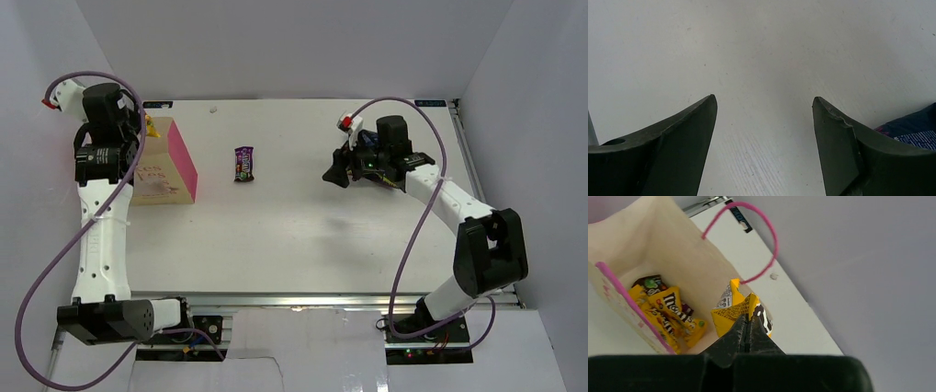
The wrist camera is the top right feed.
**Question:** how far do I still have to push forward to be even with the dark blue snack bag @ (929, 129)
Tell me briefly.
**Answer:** Estimated 21 mm.

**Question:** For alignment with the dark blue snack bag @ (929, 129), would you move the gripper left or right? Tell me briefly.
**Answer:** Right, no doubt.

